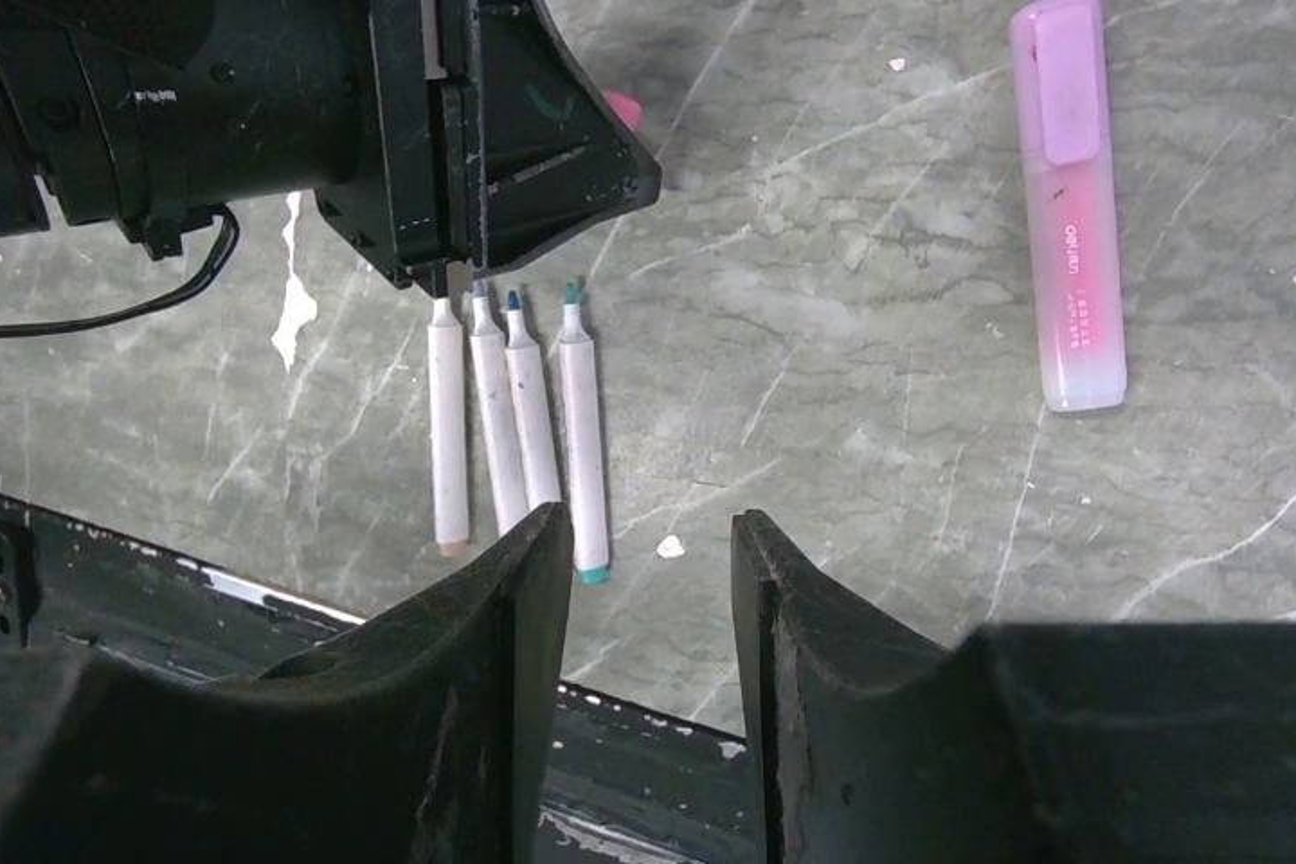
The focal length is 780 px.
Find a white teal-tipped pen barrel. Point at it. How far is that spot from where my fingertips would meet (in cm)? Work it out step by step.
Where the fingertips would meet: pixel (651, 526), depth ≈ 14.9 cm
White teal-tipped pen barrel: pixel (575, 346), depth ≈ 28.0 cm
Ahead = object depth − fingertip depth = 28.0 − 14.9 = 13.1 cm
Right of the fingertips ≈ -3.2 cm
Down from the fingertips ≈ -4.8 cm
Distance = √(ahead² + right² + down²) = √(13.1² + (-3.2)² + (-4.8)²) = 14.3 cm
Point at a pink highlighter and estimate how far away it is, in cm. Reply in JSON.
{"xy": [1089, 377], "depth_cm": 23.3}
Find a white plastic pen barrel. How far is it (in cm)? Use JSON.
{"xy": [447, 368], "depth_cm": 29.3}
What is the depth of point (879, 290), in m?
0.255
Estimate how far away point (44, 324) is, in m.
0.338
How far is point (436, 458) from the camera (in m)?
0.302
